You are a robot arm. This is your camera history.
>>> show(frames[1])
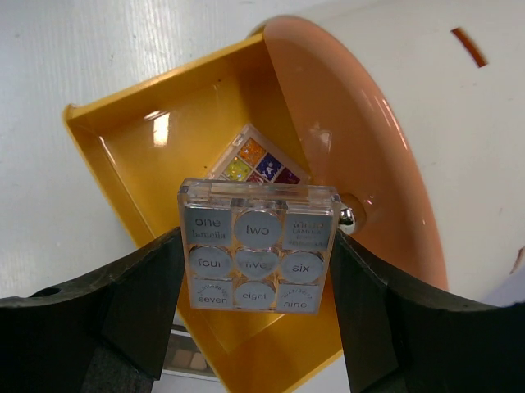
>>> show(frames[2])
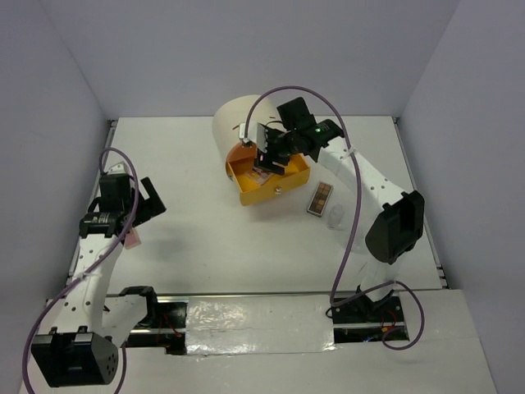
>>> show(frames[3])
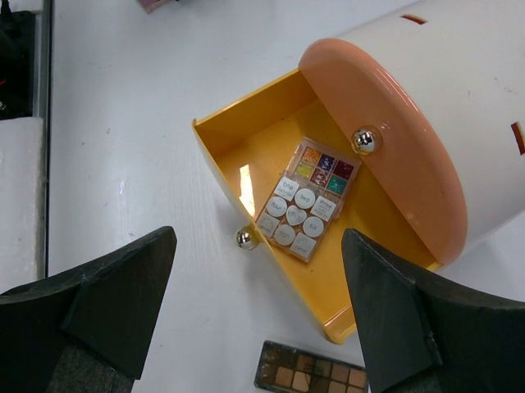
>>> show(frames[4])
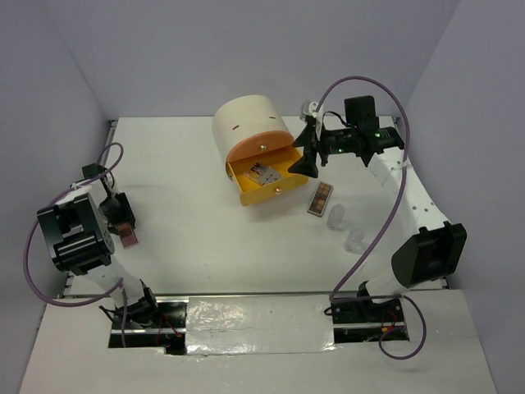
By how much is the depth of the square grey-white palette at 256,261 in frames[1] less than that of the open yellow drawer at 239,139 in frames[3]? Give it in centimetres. 21.5 cm.
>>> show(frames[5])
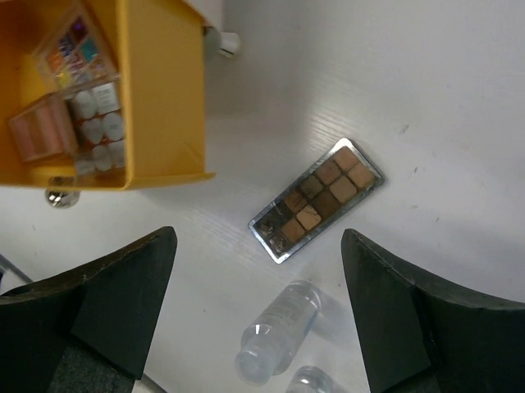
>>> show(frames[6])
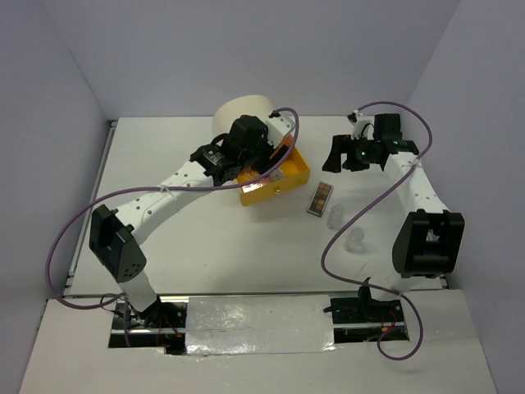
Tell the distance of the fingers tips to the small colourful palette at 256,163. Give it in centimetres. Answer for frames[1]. 11.7 cm.
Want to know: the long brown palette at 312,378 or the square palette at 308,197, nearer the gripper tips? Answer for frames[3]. The square palette.
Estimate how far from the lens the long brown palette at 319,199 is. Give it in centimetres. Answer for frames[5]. 29.7 cm.
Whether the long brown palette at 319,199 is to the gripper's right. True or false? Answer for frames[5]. True.
